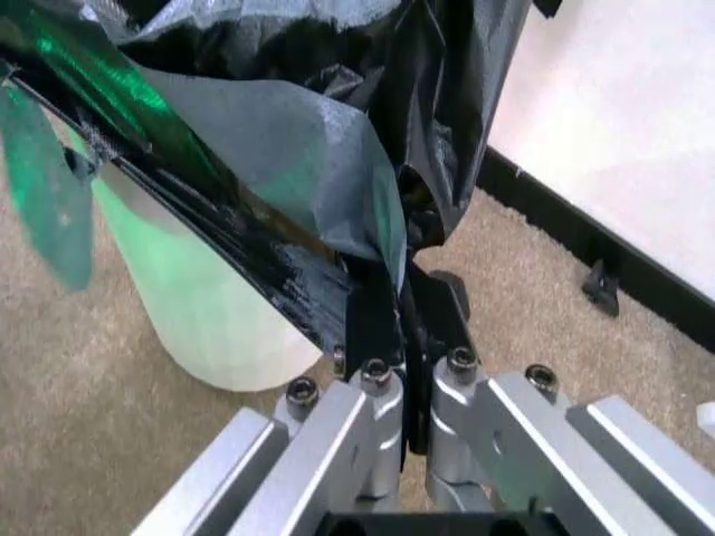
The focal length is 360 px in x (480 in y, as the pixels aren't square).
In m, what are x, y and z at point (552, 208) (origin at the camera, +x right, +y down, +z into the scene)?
(0.290, -0.066, 0.521)

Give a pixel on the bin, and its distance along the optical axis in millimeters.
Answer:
(212, 302), 243 millimeters

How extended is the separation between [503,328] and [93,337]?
43.8 centimetres

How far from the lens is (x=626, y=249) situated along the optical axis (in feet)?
1.615

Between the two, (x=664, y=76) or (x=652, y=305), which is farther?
(x=652, y=305)

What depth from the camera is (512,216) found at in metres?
0.543

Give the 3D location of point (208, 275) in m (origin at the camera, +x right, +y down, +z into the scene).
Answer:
(-0.089, 0.003, 0.226)

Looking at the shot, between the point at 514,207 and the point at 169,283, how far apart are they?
0.487 meters

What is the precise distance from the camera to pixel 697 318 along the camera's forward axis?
1.607 feet

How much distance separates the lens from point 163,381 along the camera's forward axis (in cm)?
32.9

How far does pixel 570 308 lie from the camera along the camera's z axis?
19.03 inches

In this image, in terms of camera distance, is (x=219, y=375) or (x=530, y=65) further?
(x=530, y=65)

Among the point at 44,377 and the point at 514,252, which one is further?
the point at 514,252

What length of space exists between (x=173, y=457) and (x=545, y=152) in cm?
51.3

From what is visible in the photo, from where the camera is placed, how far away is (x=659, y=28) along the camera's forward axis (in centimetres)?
37.4

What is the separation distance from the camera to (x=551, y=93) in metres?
0.455

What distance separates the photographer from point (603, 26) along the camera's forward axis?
15.59 inches

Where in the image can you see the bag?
(279,144)

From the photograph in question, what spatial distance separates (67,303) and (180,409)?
140 millimetres
